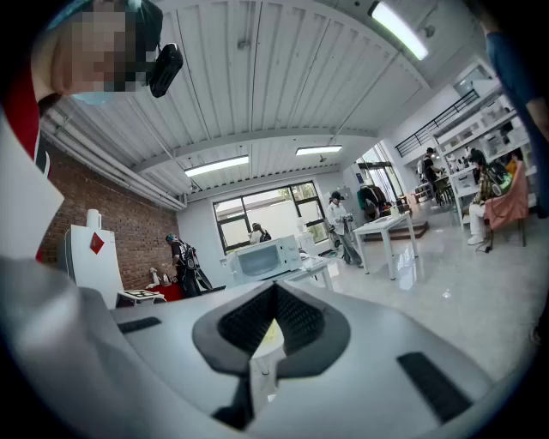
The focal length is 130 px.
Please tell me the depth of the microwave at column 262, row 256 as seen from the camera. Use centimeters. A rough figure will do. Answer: 98 cm
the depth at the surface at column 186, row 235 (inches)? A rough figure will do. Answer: 121 in
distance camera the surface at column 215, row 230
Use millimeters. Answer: 3243 mm
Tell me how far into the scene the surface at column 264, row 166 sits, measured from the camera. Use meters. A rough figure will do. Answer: 3.06 m
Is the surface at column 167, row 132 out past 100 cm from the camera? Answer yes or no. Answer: Yes
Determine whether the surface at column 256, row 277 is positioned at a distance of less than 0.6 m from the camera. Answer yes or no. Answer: No
